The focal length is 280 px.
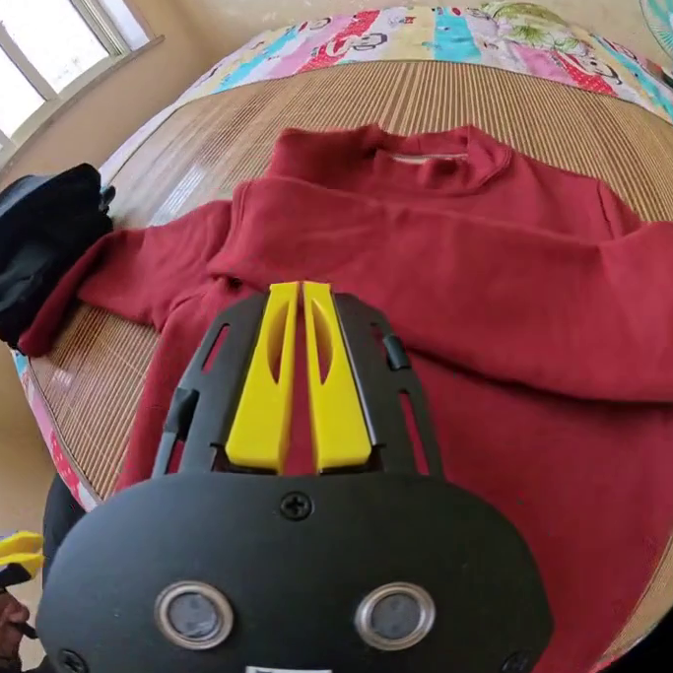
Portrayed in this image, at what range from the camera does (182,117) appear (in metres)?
0.46

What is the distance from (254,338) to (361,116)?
34.6 centimetres

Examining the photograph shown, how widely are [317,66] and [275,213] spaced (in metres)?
0.49

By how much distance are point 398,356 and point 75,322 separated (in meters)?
0.40

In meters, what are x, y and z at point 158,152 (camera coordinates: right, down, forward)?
(-0.359, -0.372, 0.404)

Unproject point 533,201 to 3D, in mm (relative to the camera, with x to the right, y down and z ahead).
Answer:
(163, -99, 177)

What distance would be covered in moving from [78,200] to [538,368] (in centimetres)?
53.4

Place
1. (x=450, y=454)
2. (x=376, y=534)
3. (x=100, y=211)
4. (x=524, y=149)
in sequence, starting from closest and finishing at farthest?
(x=376, y=534)
(x=450, y=454)
(x=524, y=149)
(x=100, y=211)

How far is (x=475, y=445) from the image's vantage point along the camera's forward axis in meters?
0.14

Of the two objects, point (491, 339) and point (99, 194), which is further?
point (99, 194)

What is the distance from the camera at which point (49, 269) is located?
240 millimetres

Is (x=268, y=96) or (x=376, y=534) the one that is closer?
(x=376, y=534)

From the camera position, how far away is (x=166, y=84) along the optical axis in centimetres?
71.1

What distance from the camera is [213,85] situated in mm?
516

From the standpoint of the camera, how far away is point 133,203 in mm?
343

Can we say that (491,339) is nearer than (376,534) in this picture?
No

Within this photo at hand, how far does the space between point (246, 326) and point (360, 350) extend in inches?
1.57

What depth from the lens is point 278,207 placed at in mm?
193

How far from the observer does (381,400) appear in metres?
0.08

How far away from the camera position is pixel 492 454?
136 millimetres

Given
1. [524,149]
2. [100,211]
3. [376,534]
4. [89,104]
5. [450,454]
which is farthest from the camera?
[89,104]

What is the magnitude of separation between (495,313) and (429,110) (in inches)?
11.43

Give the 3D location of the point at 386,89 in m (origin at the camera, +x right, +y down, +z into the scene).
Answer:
(0.090, -0.356, 0.303)
